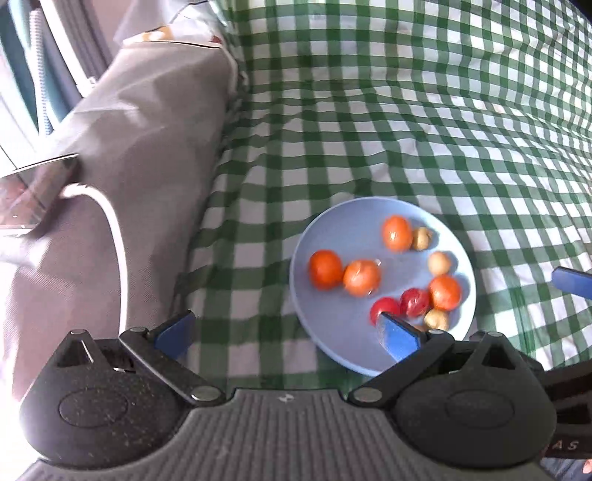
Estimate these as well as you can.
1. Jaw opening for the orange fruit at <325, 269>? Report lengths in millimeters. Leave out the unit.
32
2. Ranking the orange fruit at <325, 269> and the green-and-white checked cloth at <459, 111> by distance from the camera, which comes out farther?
green-and-white checked cloth
